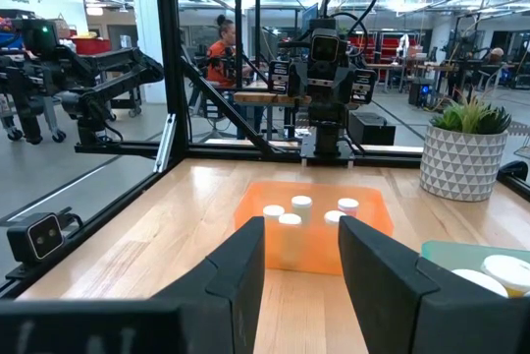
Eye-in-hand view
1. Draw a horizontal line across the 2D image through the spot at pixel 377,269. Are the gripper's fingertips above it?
Yes
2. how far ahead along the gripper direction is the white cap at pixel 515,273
13.8 centimeters
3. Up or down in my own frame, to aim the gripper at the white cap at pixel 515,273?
Down
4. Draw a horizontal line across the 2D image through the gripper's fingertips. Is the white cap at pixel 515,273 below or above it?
Below
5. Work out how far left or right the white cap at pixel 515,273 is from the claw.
Right 20.1 centimeters
